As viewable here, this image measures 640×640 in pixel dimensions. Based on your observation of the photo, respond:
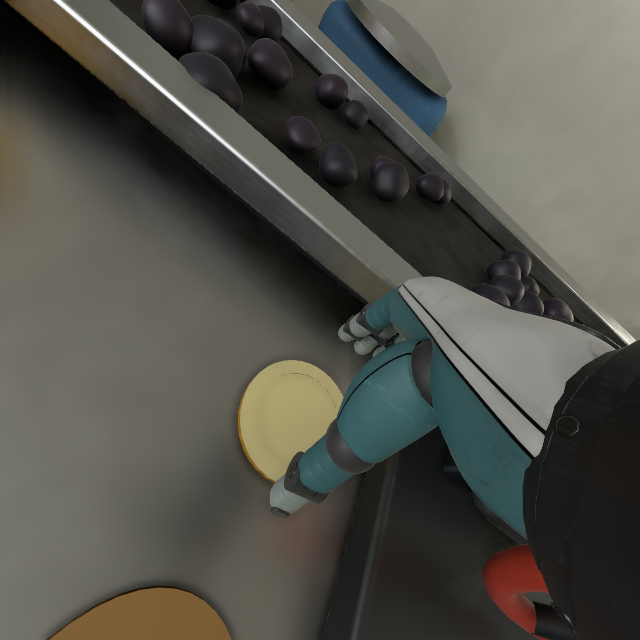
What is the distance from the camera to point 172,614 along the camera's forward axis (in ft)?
0.423

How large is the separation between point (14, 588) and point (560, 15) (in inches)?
91.40

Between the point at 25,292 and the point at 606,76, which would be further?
the point at 606,76

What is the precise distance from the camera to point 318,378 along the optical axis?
231 mm

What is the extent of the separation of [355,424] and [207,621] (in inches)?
5.22

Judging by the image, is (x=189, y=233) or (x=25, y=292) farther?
(x=189, y=233)

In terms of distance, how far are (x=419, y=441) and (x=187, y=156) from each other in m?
0.330

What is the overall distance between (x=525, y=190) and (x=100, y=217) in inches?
89.87

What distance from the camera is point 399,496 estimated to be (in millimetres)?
190

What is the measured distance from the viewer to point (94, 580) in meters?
0.125

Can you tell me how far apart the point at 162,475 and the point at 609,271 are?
8.904 ft

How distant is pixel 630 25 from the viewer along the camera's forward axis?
1.256 meters

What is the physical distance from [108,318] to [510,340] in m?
0.213

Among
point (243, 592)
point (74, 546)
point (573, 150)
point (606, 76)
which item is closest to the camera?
point (74, 546)

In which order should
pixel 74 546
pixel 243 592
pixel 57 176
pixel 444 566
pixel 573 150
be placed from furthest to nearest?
pixel 573 150 → pixel 57 176 → pixel 444 566 → pixel 243 592 → pixel 74 546

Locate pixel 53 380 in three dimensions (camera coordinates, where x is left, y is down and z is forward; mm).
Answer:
(144, 33, 150)

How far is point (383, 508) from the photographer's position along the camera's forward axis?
18.1cm

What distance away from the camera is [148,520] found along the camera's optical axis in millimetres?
143

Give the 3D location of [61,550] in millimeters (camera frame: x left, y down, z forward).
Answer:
(116, 103, 124)

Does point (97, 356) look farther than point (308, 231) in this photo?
No

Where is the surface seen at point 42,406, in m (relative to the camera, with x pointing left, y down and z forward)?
(0.143, 0.045, 0.143)

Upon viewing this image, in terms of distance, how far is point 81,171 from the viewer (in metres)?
0.217

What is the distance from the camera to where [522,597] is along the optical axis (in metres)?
0.165
